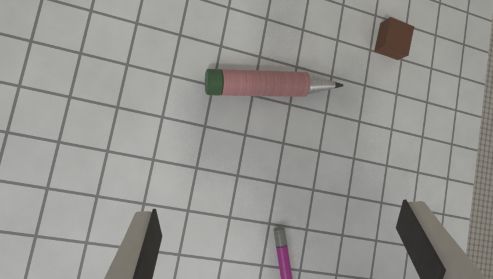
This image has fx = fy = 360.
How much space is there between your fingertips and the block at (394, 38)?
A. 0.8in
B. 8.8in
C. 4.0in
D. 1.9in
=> B
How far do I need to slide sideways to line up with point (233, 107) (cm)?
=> 2.0cm left
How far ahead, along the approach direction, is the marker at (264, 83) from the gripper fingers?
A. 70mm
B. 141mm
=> B
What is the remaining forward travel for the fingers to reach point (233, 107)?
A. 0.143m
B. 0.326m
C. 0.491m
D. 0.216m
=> A
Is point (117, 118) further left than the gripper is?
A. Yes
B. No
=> A
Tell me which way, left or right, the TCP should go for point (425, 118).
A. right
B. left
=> A
